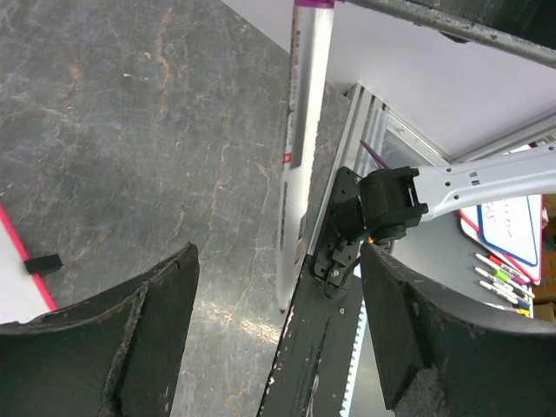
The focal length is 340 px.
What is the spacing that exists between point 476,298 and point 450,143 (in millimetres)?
326

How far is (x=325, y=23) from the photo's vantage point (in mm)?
85

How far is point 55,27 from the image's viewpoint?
405mm

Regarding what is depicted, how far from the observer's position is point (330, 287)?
0.493 metres

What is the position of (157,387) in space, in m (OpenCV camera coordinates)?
(-0.037, 0.053, 0.101)

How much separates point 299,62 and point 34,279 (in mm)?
322

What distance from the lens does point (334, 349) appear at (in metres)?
0.465

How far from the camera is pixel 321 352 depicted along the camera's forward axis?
0.454 meters

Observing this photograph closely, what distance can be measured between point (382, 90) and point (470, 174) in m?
0.343

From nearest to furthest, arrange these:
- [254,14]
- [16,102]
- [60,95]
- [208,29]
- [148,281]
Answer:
1. [148,281]
2. [16,102]
3. [60,95]
4. [208,29]
5. [254,14]

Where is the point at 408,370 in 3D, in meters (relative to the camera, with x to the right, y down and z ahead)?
(0.034, 0.044, 0.093)

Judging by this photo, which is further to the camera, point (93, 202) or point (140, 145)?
point (140, 145)

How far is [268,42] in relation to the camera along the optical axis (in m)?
0.584

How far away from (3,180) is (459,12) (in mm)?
406

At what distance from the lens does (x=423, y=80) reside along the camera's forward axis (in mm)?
629

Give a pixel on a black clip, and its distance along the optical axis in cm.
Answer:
[42, 263], 30.4 cm

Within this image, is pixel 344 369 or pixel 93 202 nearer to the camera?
pixel 93 202

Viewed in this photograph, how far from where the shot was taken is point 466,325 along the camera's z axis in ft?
0.212
